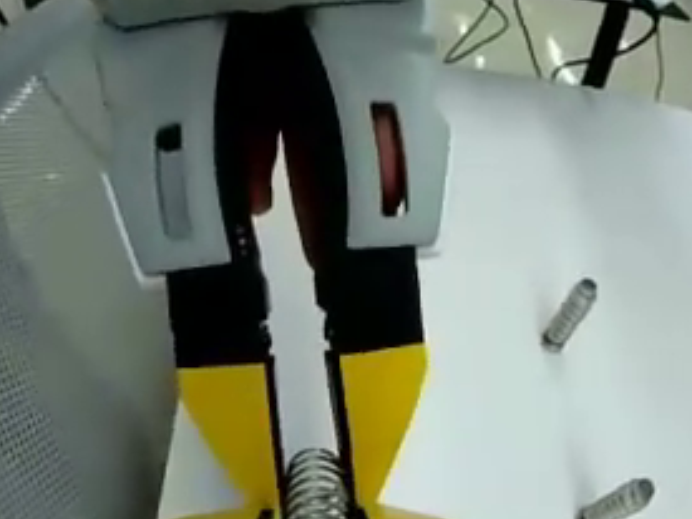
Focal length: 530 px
depth separation the surface at (607, 439) to the surface at (572, 127) (cm)	21
depth separation the surface at (522, 464) to the surface at (512, 192) (cm)	14
depth separation the surface at (340, 154) to the surface at (456, 147) (cm)	32
the surface at (303, 175) depth estimate (cm)	14
the surface at (340, 154) / the surface at (607, 439) distance (cm)	26
